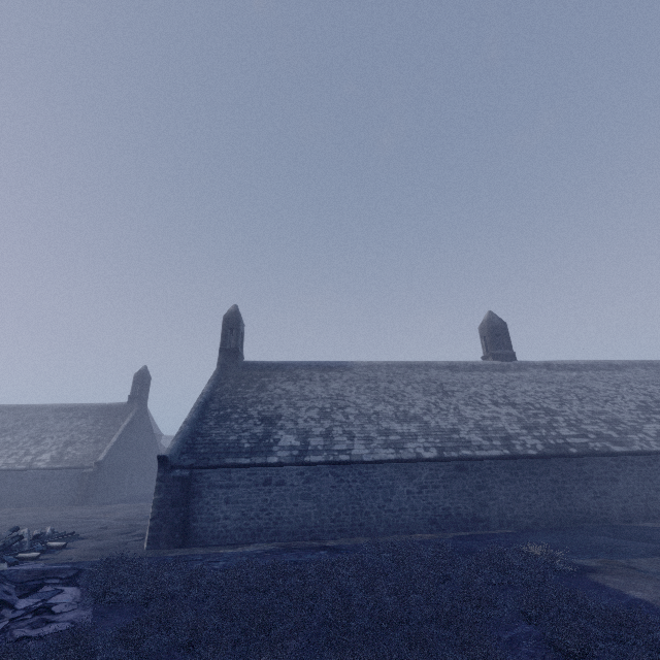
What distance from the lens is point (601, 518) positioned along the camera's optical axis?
1417cm

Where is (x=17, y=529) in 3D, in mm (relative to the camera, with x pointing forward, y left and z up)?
(12984, 12315, -7851)

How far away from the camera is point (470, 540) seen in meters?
12.1

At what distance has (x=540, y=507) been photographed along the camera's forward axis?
14.1 m

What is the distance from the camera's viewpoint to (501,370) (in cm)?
2262

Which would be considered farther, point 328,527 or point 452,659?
point 328,527

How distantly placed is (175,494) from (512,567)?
11.6m

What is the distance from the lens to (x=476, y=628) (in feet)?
18.0

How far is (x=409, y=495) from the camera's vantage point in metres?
13.9

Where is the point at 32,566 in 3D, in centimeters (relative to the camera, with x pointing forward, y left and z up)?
(1001, 902, -718)

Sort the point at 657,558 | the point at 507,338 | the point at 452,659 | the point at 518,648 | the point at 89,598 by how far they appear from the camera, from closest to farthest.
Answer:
the point at 452,659 → the point at 518,648 → the point at 89,598 → the point at 657,558 → the point at 507,338

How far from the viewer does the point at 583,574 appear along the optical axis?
8.49m

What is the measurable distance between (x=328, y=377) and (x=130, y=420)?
2401 centimetres

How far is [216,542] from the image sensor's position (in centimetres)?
1273

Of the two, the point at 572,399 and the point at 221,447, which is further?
the point at 572,399

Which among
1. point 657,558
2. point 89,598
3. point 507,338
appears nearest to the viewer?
point 89,598

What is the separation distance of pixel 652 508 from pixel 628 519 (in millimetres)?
1314

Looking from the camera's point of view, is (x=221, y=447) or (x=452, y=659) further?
(x=221, y=447)

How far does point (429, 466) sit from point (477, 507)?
251cm

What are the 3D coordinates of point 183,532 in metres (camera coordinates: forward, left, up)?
(12.55, 5.59, -7.70)

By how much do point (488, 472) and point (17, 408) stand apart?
44.2 metres

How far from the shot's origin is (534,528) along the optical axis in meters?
13.8

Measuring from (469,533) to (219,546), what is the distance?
983 centimetres
